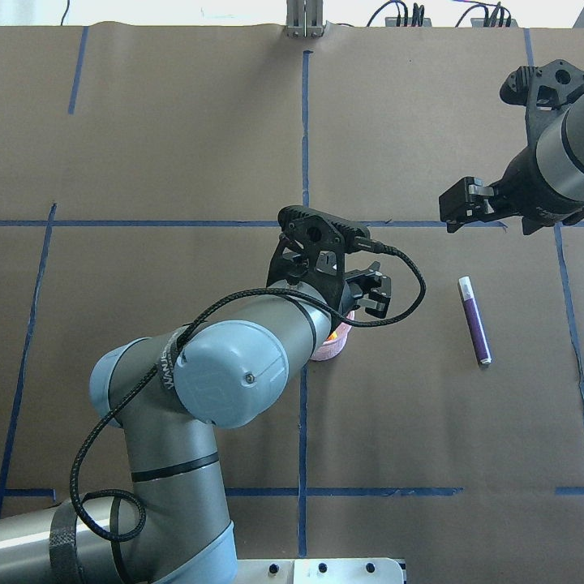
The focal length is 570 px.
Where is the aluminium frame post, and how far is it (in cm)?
(304, 18), 99.2 cm
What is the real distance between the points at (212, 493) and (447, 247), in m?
0.558
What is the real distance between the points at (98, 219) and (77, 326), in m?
0.177
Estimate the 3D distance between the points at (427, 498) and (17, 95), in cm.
93.1
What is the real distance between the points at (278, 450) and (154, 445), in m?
0.330
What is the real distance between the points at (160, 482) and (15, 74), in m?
0.855
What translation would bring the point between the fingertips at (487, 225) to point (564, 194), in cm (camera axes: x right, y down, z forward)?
0.9, -0.4, -18.4
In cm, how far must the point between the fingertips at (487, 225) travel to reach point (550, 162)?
19.7
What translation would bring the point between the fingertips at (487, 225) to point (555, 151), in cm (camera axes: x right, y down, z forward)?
-0.7, -3.4, -20.5
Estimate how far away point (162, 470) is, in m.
0.465
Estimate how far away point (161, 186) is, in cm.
92.3
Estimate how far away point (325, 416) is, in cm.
79.3
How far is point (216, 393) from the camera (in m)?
0.415
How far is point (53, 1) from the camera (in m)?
1.198
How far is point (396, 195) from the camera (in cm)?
92.2
